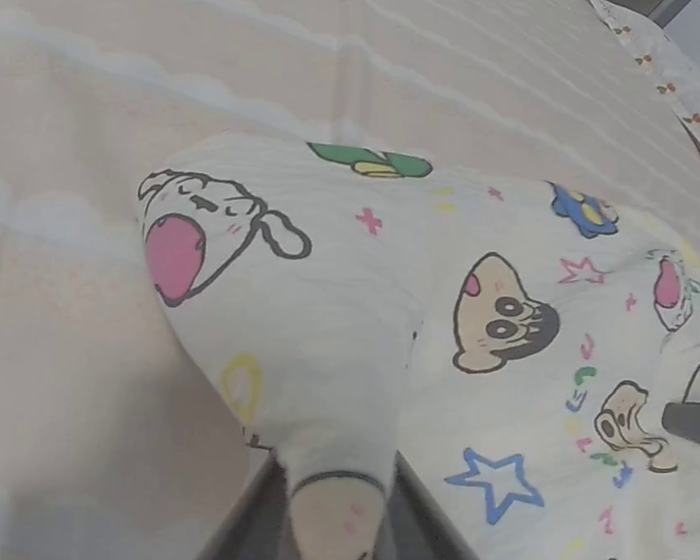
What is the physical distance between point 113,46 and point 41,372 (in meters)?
0.129

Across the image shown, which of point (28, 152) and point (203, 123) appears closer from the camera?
point (28, 152)

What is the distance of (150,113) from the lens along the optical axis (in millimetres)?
137

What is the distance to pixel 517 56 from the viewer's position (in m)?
0.359

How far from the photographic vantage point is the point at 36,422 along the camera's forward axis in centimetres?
8.4

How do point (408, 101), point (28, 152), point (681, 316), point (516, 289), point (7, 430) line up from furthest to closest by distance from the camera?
point (408, 101)
point (681, 316)
point (516, 289)
point (28, 152)
point (7, 430)

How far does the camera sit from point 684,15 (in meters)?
1.004

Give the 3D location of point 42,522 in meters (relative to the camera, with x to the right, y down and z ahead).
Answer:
(-0.066, 0.055, 0.076)

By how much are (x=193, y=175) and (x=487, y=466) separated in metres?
0.112

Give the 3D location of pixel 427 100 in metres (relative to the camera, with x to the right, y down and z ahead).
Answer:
(0.045, -0.101, 0.229)

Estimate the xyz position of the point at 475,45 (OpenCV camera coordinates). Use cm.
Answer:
(10.8, -19.4, 32.0)

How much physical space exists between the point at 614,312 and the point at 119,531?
0.170m

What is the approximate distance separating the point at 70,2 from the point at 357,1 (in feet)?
0.614

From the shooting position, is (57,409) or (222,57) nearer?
(57,409)

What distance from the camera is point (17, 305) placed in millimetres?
92

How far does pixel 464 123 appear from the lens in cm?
23.6

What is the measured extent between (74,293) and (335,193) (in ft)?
0.248

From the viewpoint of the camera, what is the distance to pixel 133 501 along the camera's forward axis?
88 mm

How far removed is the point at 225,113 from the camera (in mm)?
154

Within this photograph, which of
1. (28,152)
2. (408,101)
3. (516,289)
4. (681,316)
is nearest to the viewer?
(28,152)

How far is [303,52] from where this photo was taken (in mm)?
197

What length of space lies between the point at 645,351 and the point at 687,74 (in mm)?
940

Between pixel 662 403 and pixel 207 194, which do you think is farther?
pixel 662 403
